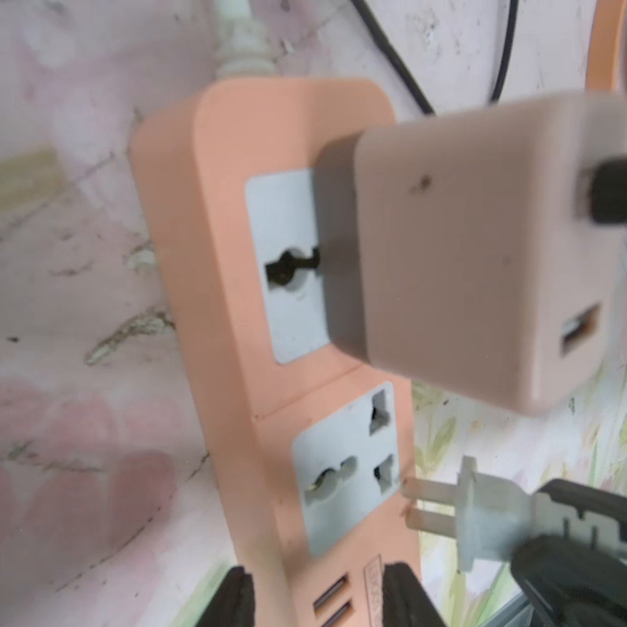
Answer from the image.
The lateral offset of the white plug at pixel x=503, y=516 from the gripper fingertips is 5 centimetres right.
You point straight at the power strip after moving 0 centimetres left and 4 centimetres up.
